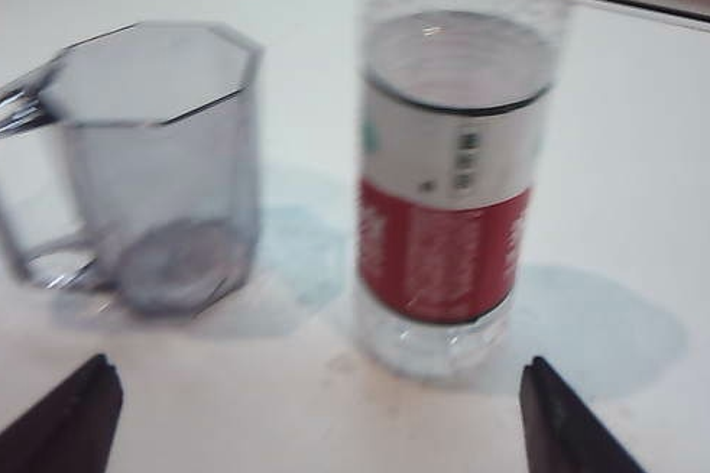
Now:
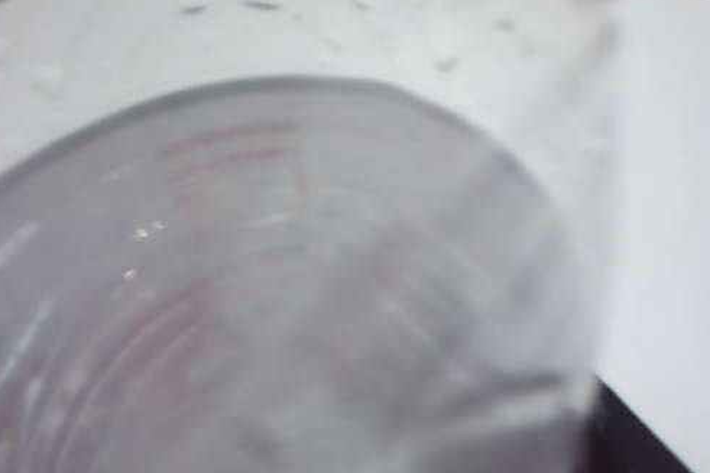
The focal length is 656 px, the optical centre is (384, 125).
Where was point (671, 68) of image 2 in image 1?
[638, 67]
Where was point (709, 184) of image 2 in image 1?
[643, 127]
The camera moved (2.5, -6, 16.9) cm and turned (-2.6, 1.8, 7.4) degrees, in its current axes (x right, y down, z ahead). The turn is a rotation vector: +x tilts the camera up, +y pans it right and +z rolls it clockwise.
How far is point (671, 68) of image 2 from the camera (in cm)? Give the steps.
Match in image 1: (638, 67)
Lens distortion: small
Corrected for the turn = (638, 67) rotated by (2.6, -1.8, -7.4) degrees = (605, 7)
Shift in x = 605 - 671 = -66 px
Pixels from centre = 605 - 384 = 221 px
Depth = (focal length × move right - pixels from centre × move ahead) / shift = (656 × 2.5 - 221 × 16.9) / (-66) = (1640 - 3734.9) / (-66) = -2094.9 / (-66) = 31.7 cm
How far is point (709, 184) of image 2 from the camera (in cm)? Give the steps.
Match in image 1: (643, 127)
Lens distortion: small
Corrected for the turn = (643, 127) rotated by (2.6, -1.8, -7.4) degrees = (616, 66)
Shift in y = 66 - 184 = -118 px
Pixels from centre = 66 - 125 = -59 px
Depth = (focal length × move down - pixels from centre × move ahead) / shift = (656 × (-6) - (-59) × 16.9) / (-118) = (-3936 - (-997.1)) / (-118) = -2938.9 / (-118) = 24.9 cm
